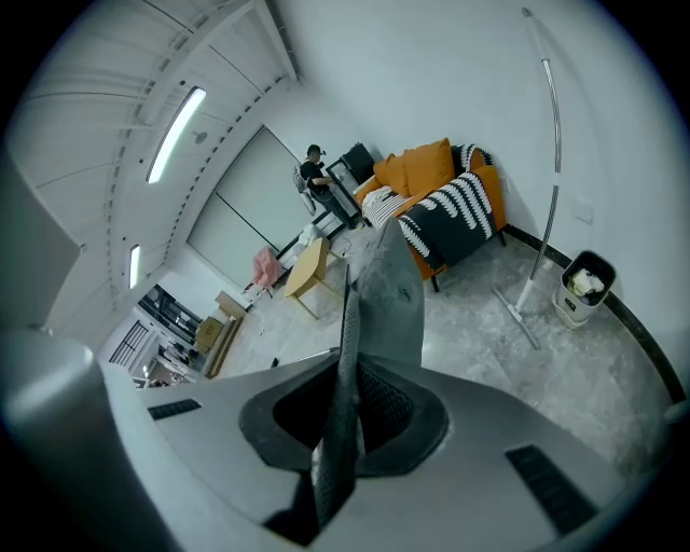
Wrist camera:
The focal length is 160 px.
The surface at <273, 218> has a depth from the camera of 320.0 cm.
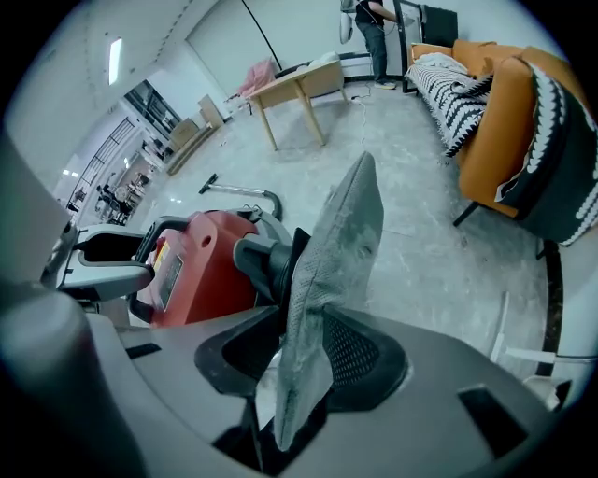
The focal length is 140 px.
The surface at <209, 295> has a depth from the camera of 10.0 cm.
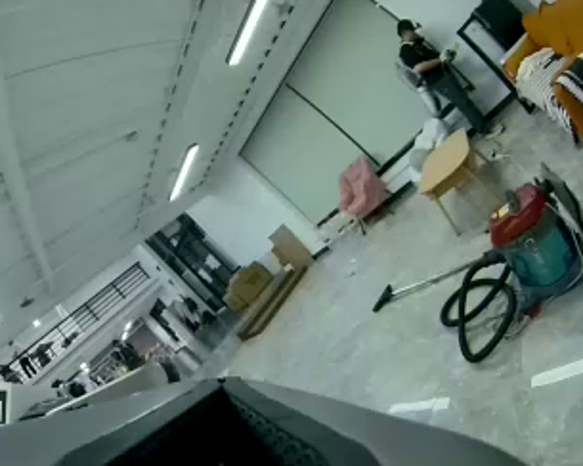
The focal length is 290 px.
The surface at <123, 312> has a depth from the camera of 476.8 cm.
